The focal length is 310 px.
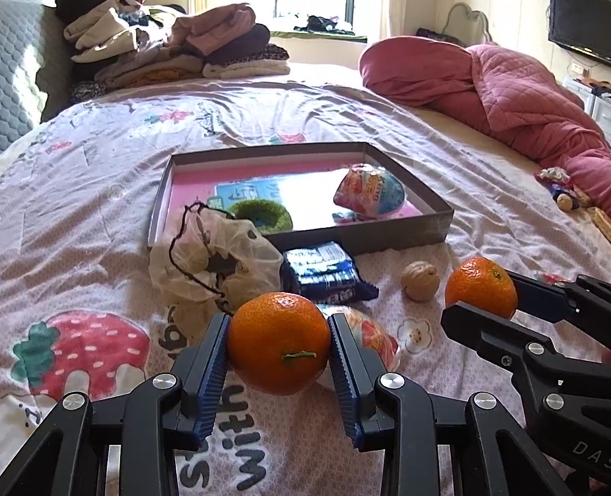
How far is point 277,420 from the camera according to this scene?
0.539ft

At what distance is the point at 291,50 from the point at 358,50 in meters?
0.696

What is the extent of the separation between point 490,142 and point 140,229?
83.1cm

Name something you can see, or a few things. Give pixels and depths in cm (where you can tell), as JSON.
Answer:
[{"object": "green ring", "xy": [261, 215]}, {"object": "walnut", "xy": [420, 280], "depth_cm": 23.4}, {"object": "pink quilt", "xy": [540, 107]}, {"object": "mesh pouch", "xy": [210, 264]}, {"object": "shallow grey box", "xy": [388, 229], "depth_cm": 28.5}, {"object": "blue snack pack", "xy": [326, 271], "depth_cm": 23.0}]

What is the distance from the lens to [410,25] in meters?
2.529

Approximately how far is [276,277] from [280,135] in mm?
414

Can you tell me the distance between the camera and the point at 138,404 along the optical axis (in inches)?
2.53

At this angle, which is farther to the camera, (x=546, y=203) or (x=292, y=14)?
(x=292, y=14)

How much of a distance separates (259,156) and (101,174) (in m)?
0.246

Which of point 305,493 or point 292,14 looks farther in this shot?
point 292,14

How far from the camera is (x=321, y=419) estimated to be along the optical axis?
16.5 cm

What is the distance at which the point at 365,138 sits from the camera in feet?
1.889

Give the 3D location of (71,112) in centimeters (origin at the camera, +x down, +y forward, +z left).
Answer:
(-40.9, 68.1, 69.7)

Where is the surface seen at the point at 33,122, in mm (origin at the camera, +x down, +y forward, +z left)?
(-424, 688, 906)

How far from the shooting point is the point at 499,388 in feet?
0.583

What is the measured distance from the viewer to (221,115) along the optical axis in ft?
2.022

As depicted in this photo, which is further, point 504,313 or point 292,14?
point 292,14

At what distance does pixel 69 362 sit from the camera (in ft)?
0.531
